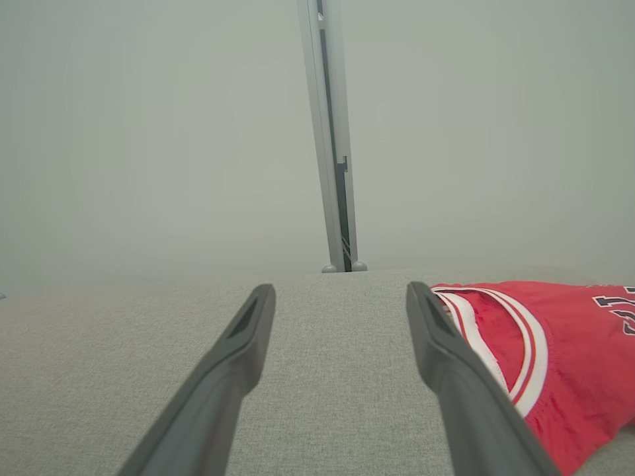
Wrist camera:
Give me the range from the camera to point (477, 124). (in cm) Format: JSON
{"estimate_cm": 67.7}
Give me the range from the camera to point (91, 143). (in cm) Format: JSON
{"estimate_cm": 77.5}
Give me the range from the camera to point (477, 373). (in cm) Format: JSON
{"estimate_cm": 7.0}
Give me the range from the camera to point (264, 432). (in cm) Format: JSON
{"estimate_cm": 25.9}
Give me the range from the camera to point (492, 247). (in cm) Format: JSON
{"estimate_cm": 76.7}
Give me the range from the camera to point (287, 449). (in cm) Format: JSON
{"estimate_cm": 24.3}
